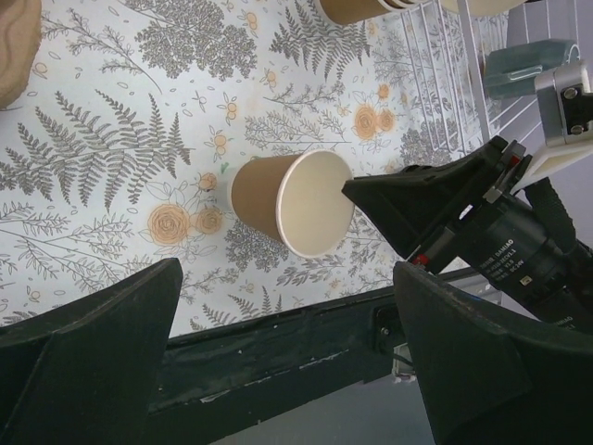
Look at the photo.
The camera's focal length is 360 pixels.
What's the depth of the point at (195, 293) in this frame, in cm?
37.1 cm from the camera.

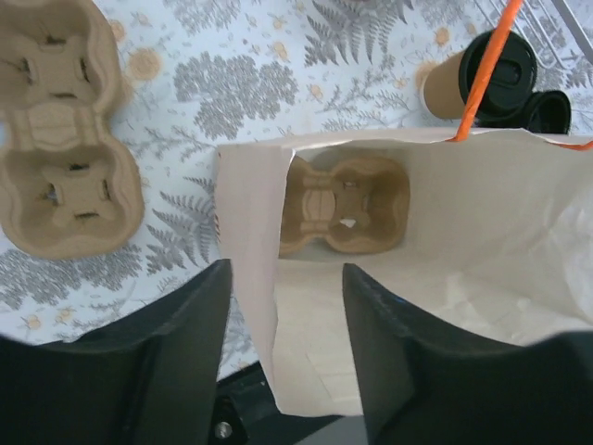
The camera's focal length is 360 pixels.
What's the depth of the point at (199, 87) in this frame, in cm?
37.7 cm from the camera.

